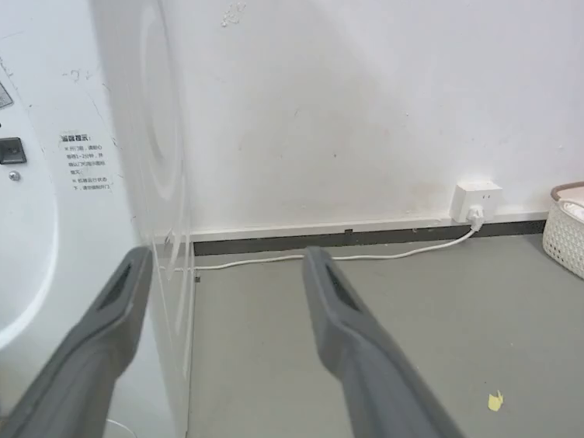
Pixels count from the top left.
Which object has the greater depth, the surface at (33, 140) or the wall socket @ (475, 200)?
Of the pair the surface at (33, 140) and the wall socket @ (475, 200), the one farther out is the wall socket @ (475, 200).
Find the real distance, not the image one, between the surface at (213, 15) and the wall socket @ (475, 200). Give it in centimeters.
The surface at (213, 15) and the wall socket @ (475, 200) sit about 72.8 cm from each other.
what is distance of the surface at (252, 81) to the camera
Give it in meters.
The surface at (252, 81) lies at roughly 0.795 m from the camera.
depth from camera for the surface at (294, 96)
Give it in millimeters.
The depth of the surface at (294, 96) is 824 mm.
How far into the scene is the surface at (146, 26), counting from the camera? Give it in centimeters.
From where the picture was taken, the surface at (146, 26) is about 42.9 cm away.
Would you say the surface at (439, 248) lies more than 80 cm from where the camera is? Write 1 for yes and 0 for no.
1
